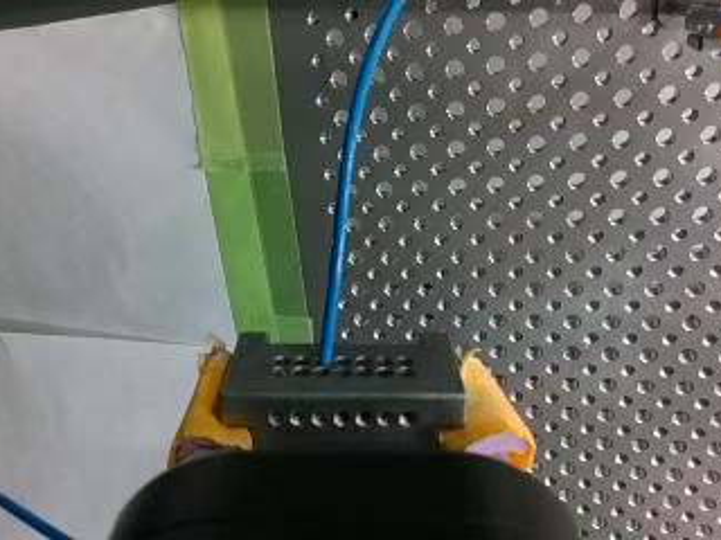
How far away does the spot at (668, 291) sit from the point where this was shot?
14.5 inches.
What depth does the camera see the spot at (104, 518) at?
21.3 inches.
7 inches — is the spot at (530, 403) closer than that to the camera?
No.
